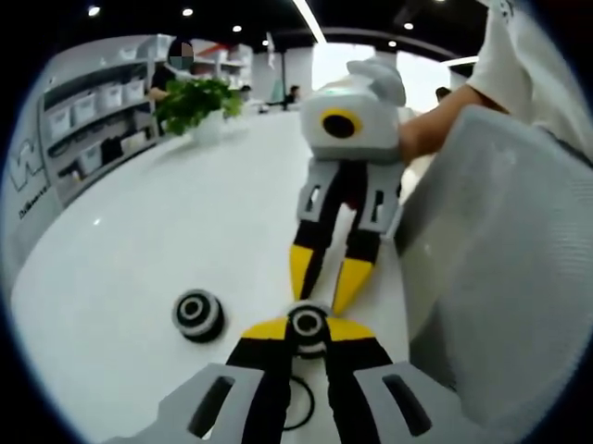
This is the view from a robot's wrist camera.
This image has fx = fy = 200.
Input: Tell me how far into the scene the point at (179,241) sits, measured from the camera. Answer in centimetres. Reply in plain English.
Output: The camera is 21.7 cm from the point at (179,241).
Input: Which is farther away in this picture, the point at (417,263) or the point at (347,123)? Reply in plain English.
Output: The point at (417,263) is the farther one.
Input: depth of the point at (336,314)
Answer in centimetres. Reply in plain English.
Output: Around 13.4 cm.
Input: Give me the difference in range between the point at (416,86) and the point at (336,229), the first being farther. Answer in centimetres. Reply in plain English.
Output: 313.6 cm, approximately.
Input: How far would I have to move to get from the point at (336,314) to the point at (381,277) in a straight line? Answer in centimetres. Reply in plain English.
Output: ~6.7 cm
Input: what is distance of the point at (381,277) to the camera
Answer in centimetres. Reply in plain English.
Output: Approximately 17.5 cm.
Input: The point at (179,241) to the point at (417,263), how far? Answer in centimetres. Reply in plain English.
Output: They're about 29.5 cm apart.
